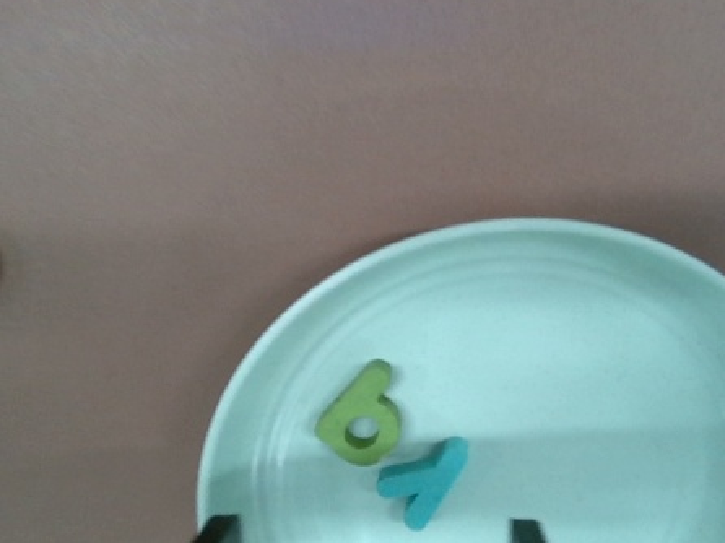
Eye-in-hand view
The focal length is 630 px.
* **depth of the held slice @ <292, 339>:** not in the image
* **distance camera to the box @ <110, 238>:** no box in view
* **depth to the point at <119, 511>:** 23.0cm
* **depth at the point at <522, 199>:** 19.0cm
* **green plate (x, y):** <678, 413>
